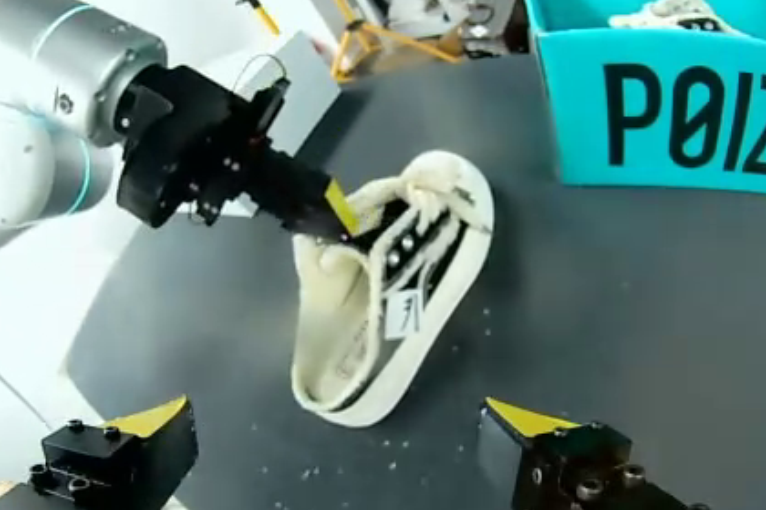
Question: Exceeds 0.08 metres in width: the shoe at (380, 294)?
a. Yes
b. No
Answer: a

